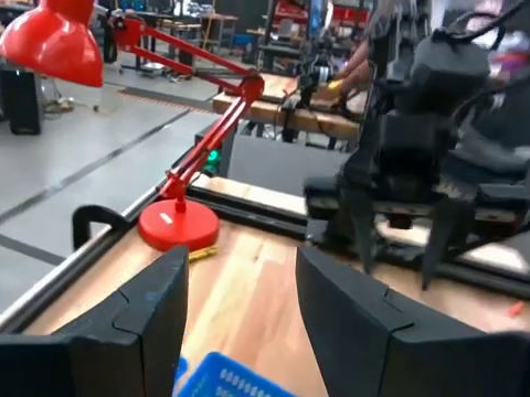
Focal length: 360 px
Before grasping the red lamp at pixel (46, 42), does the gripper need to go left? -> Yes.
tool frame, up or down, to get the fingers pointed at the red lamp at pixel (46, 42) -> Up.
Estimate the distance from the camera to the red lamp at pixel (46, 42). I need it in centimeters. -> 39.3 centimetres.
